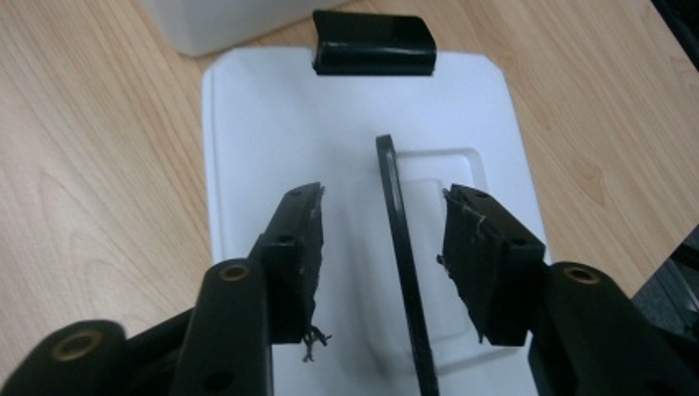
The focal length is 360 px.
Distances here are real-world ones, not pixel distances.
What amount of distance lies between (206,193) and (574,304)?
167 mm

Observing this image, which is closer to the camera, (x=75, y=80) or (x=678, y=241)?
(x=75, y=80)

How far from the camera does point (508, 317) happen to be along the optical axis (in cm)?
7.7

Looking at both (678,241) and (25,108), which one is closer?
(25,108)

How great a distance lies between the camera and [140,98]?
0.18m

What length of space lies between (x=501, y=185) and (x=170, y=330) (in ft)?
0.61

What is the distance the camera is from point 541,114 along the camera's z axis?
0.861 feet

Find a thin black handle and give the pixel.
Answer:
[401, 256]

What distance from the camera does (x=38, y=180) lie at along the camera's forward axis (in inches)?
6.43

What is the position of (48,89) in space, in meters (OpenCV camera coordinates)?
(-0.145, -0.052, 0.172)

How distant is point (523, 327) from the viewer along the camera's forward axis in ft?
0.25

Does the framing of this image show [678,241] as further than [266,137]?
Yes

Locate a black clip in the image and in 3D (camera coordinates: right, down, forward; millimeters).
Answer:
(373, 43), at (13, -80, 186)

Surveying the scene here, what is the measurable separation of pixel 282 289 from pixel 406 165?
0.424 ft

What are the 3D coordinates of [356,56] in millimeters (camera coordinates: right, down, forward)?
(4, -72, 184)

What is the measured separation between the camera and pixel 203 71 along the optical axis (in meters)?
0.20

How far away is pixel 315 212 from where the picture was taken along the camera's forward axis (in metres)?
0.09

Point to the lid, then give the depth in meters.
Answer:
(272,124), 0.172 meters

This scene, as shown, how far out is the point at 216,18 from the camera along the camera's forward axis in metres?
0.17

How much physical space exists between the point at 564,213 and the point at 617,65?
0.15m
